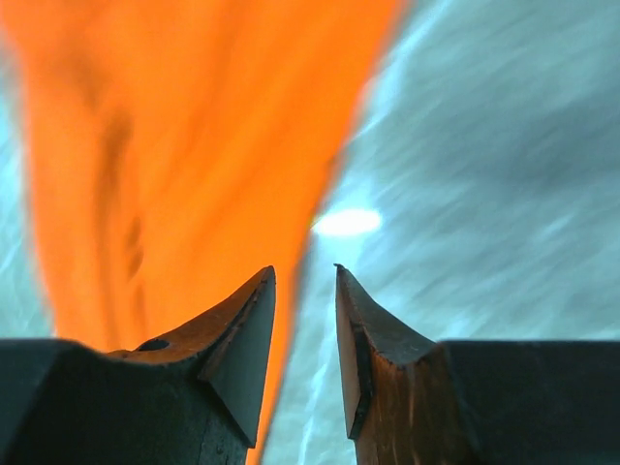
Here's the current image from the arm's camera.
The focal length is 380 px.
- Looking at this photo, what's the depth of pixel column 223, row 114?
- 19.6cm
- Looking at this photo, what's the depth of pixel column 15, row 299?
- 33.9cm
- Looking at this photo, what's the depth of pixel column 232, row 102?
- 19.2cm
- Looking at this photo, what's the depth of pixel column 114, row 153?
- 23.4cm
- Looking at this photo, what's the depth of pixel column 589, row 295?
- 18.7cm
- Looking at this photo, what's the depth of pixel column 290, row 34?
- 17.6cm
